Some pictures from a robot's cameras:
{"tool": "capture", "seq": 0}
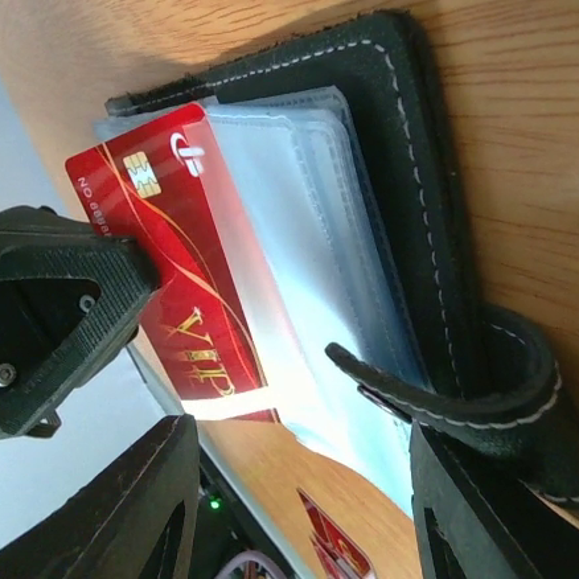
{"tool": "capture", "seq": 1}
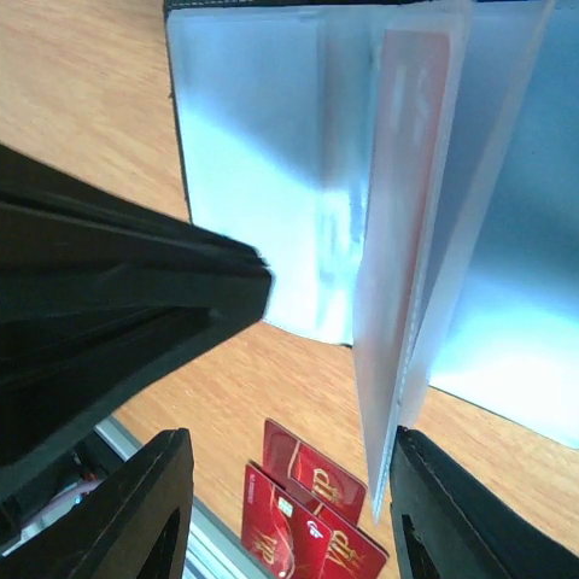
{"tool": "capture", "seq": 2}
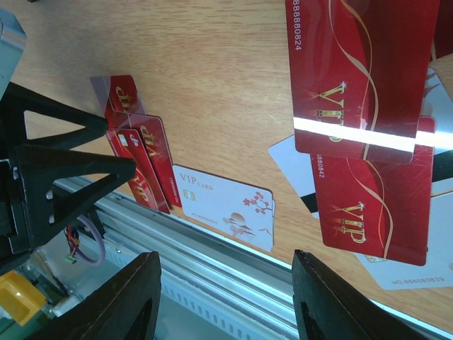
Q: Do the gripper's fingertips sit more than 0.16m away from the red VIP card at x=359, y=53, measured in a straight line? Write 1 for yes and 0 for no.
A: 0
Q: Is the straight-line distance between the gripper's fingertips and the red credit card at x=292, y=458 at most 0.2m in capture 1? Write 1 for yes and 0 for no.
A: 1
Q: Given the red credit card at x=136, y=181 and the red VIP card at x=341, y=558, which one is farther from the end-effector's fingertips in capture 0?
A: the red VIP card
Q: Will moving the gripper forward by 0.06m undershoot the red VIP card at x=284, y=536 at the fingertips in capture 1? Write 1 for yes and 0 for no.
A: 1
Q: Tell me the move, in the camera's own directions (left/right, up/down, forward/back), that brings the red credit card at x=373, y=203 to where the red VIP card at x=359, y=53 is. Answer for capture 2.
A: 0.023m left, 0.065m up and 0.031m back
